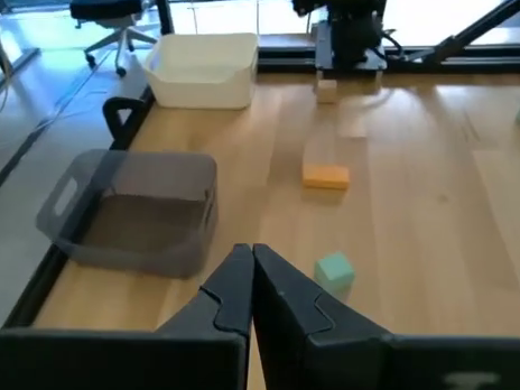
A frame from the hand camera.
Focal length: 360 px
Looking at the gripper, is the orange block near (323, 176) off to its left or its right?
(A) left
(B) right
(B) right
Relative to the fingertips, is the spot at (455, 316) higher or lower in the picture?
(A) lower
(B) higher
(A) lower
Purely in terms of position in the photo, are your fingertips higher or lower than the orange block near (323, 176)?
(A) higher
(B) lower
(B) lower
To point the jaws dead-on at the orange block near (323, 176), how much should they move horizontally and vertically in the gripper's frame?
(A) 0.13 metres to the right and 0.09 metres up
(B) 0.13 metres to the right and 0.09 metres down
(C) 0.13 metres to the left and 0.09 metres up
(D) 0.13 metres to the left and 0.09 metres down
(B) 0.13 metres to the right and 0.09 metres down
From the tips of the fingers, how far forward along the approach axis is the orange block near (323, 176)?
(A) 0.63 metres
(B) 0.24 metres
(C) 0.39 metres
(C) 0.39 metres
